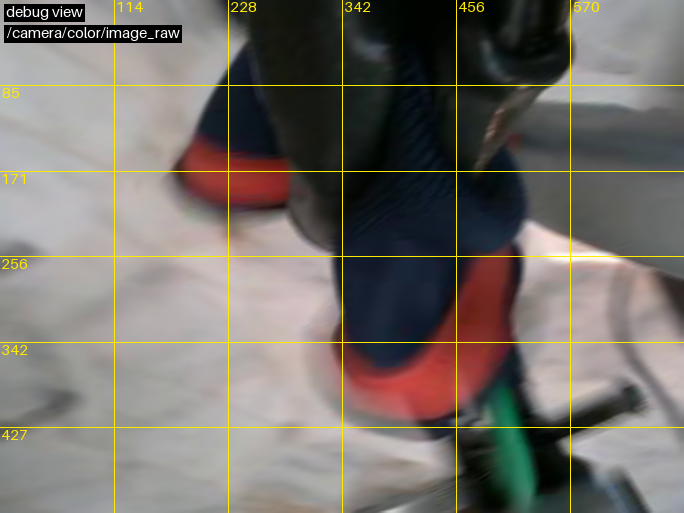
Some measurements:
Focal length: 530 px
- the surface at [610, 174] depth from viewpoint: 0.28 m
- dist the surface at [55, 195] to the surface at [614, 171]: 0.89 m
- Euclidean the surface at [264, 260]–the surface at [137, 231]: 0.23 m
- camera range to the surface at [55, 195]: 0.90 m
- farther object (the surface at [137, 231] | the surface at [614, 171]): the surface at [137, 231]
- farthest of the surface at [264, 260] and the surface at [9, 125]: the surface at [264, 260]
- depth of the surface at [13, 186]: 0.89 m
